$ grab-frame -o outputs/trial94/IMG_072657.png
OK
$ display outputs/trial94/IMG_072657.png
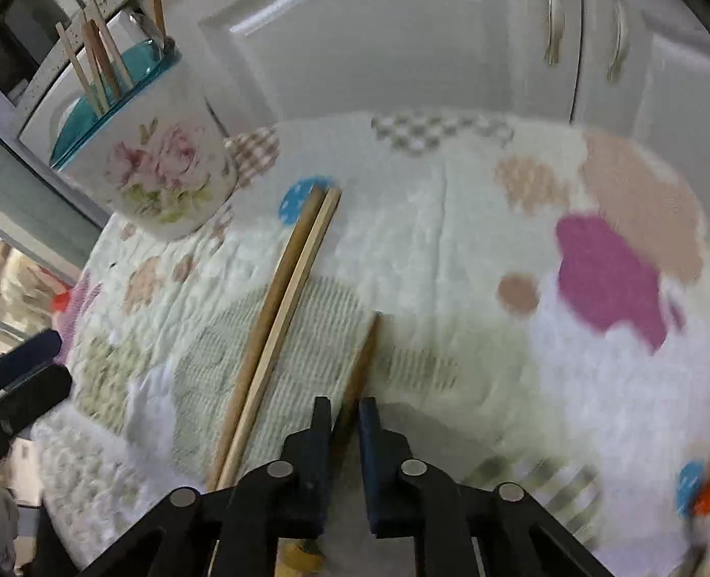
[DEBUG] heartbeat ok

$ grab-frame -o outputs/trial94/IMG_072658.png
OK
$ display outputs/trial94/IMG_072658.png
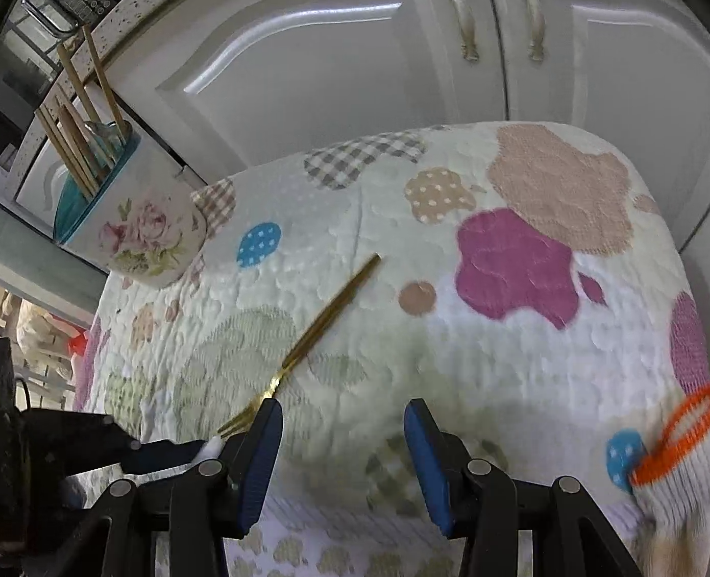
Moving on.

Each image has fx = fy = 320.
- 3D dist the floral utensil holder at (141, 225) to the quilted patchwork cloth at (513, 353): 0.27 m
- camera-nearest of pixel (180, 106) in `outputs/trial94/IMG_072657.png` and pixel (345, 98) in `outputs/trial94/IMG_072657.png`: pixel (180, 106) in `outputs/trial94/IMG_072657.png`
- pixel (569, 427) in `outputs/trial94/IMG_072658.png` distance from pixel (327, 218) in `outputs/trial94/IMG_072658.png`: 0.20 m
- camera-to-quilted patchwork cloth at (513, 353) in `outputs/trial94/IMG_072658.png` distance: 0.14 m
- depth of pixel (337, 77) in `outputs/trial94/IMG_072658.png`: 0.29 m
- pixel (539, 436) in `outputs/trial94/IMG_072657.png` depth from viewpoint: 0.10 m
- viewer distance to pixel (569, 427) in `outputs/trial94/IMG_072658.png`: 0.11 m
